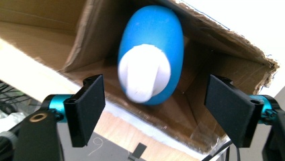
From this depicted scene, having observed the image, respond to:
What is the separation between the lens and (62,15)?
0.236 m

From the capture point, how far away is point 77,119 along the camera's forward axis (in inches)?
2.62

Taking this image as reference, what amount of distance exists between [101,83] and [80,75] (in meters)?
0.057

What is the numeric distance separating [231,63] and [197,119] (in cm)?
8.0

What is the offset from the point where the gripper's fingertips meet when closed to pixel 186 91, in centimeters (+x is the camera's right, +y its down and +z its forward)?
(7.5, 1.4, 16.8)

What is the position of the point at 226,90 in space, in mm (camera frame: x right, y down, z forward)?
(47, 5, 82)

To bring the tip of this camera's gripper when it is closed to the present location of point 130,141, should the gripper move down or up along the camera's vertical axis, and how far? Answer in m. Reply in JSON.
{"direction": "down", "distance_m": 0.142}

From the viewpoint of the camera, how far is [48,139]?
5.1 cm

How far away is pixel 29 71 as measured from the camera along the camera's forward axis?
13.57 inches

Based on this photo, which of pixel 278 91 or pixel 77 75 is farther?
pixel 278 91

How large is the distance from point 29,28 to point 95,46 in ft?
0.310

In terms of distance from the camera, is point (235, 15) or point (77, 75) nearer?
point (77, 75)

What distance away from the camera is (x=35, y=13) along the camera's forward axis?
19.0 cm

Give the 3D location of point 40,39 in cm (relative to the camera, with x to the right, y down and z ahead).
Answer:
(-11.8, -4.7, 16.7)

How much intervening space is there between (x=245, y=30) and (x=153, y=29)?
219 mm

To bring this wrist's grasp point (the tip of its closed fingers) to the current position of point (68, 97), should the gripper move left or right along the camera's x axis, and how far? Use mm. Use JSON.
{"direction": "left", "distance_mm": 48}

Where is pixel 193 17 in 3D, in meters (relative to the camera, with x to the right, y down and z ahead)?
(0.039, -0.049, 0.111)

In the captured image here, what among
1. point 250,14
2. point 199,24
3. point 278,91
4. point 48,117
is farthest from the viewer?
point 278,91

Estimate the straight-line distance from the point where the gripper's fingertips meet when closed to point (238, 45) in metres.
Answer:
0.075

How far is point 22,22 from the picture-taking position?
17.8 cm

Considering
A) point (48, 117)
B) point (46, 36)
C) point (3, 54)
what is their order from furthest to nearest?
point (3, 54) → point (46, 36) → point (48, 117)

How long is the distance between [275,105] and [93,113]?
0.095 m

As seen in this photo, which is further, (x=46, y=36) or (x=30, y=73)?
(x=30, y=73)

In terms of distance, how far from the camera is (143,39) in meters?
0.114

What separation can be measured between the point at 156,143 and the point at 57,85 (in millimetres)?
273

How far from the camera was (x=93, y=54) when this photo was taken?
0.565 feet

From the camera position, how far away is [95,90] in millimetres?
85
